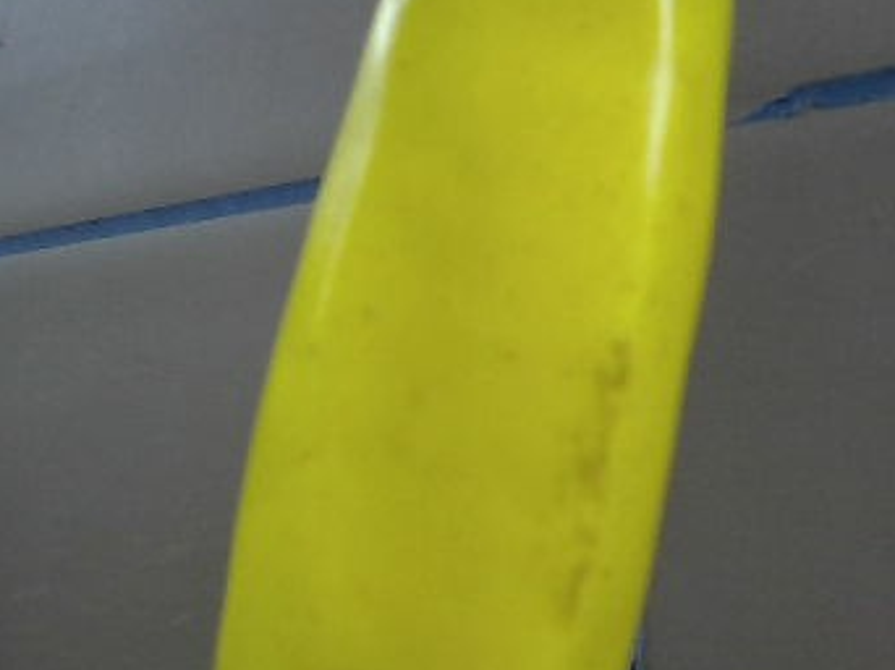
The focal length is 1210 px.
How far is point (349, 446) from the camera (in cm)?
12.0
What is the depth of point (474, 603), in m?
0.113
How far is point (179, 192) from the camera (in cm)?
52.9
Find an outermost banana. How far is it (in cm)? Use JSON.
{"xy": [454, 501], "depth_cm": 11.4}
